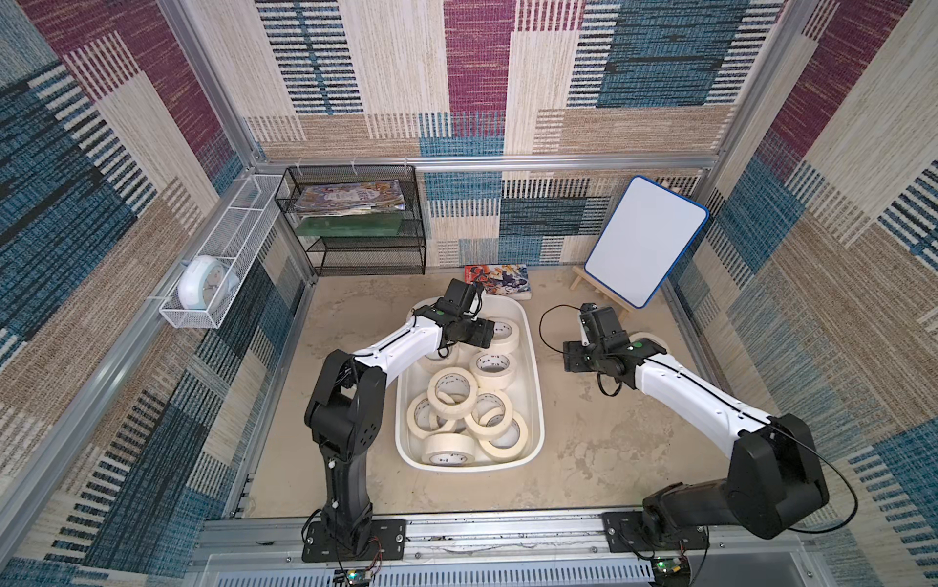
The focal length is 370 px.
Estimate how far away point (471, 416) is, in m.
0.839
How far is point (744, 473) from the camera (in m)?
0.431
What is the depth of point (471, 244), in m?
1.210
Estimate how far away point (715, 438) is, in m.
0.484
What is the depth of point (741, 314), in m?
0.933
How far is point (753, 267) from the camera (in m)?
0.885
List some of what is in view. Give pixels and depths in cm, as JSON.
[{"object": "wooden easel stand", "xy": [581, 274], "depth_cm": 111.6}, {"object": "black wire shelf rack", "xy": [364, 216], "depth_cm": 82.8}, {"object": "blue framed whiteboard", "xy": [649, 225], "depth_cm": 87.7}, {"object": "colourful book on shelf", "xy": [376, 195], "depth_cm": 87.8}, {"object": "green book on shelf", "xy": [377, 223], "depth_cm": 104.1}]
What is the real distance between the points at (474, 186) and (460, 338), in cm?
47.2
